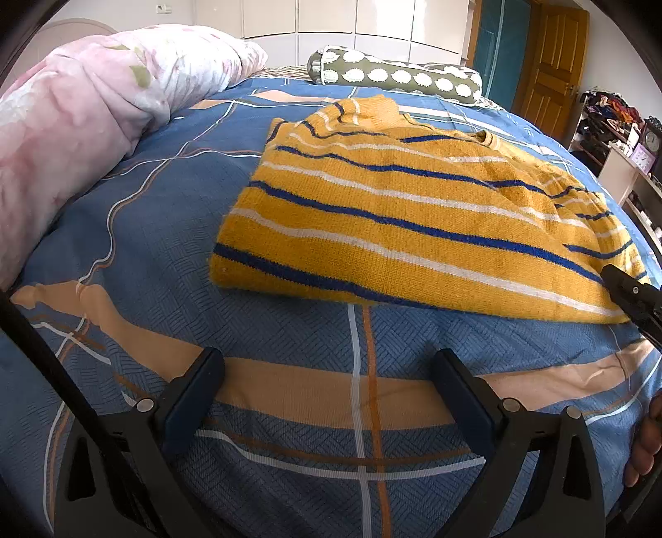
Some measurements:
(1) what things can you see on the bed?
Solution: a striped knit garment, a pink floral bundle, a patterned bolster
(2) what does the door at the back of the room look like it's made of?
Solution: wood
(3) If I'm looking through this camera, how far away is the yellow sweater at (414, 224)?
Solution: 11.8 cm
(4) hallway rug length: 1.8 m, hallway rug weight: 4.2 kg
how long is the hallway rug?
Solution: 1.8 m
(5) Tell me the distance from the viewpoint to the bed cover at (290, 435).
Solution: 8.1 cm
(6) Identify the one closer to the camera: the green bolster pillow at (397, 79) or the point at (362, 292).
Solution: the point at (362, 292)
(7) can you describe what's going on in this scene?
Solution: a yellow striped knit garment is lying folded on a bed with a blue plaid cover, with dark gripper jaws in front of it. a pink floral bundle of bedding and a green patterned bolster are also on the bed. behind it there are pale cabinets, an open wooden door and some cluttered shelves.
